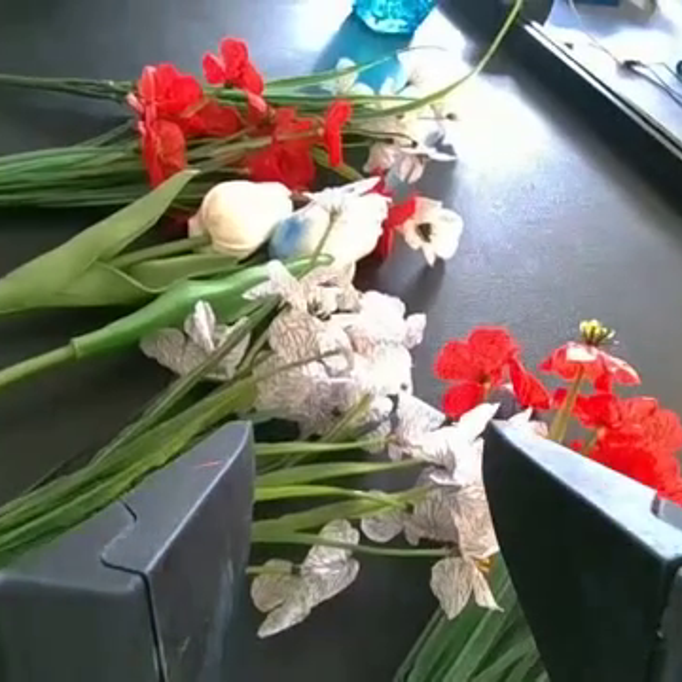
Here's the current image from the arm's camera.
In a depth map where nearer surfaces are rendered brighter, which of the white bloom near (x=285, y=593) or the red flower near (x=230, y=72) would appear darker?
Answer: The red flower
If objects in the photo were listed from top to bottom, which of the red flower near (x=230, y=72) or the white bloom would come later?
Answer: The white bloom
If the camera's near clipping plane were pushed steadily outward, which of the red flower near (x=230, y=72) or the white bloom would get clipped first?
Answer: The white bloom
